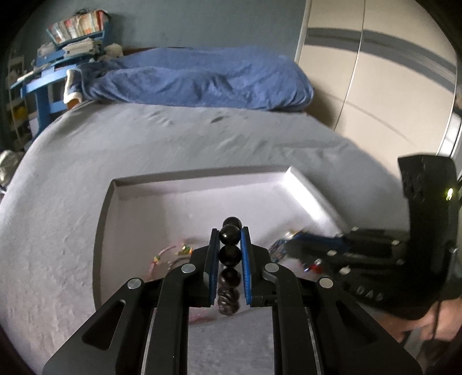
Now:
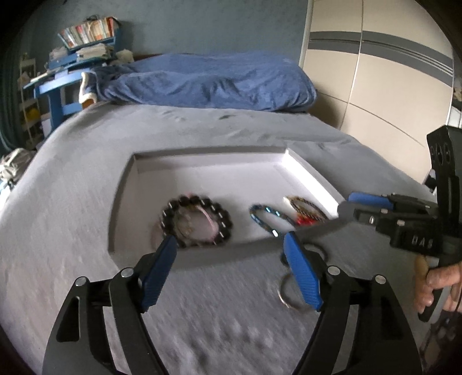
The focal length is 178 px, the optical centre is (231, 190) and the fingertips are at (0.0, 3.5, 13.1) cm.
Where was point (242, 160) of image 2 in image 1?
[238, 182]
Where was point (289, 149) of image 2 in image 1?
[291, 167]
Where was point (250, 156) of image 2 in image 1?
[247, 177]
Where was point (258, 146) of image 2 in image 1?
[257, 165]
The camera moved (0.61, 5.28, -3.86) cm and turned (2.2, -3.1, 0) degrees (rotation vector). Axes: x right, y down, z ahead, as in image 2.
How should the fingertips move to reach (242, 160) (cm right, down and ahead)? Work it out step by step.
In image 1: (238, 182)
Lens distortion: small
Corrected for the turn = (238, 182) rotated by (-2.2, 3.1, 0) degrees = (248, 189)
Parallax in y = 189 − 160 = 29 px
Pixels from centre = 189 − 190 = -1 px
Depth = (focal length × move down − pixels from centre × move ahead) / parallax = (178 × 5.28 − (-1) × (-3.86)) / 29 = (939.84 − 3.86) / 29 = 935.98 / 29 = 32.3 cm
Right of the camera = (x − centre x) × depth / focal length = (242 − 231) × 32.3 / 178 = 2.0 cm
Down from the camera = (y − centre y) × depth / focal length = (160 − 190) × 32.3 / 178 = -5.4 cm
From the fingertips = (right, down, depth) − fingertips = (2.0, -5.4, 32.3) − (0.0, 3.5, 13.1) = (2.0, -8.9, 19.2) cm
Is that point where the fingertips would close? no
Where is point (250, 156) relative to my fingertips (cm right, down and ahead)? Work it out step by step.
In image 1: (247, 177)
Lens distortion: small
Corrected for the turn = (247, 177) rotated by (-2.2, 3.1, 0) degrees = (257, 184)
Parallax in y = 184 − 156 = 28 px
Pixels from centre = 184 − 190 = -6 px
Depth = (focal length × move down − pixels from centre × move ahead) / parallax = (178 × 5.28 − (-6) × (-3.86)) / 28 = (939.84 − 23.16) / 28 = 916.68 / 28 = 32.7 cm
Right of the camera = (x − centre x) × depth / focal length = (250 − 231) × 32.7 / 178 = 3.5 cm
Down from the camera = (y − centre y) × depth / focal length = (156 − 190) × 32.7 / 178 = -6.2 cm
From the fingertips = (right, down, depth) − fingertips = (3.5, -6.2, 32.7) − (0.0, 3.5, 13.1) = (3.5, -9.7, 19.6) cm
Is that point where the fingertips would close? no
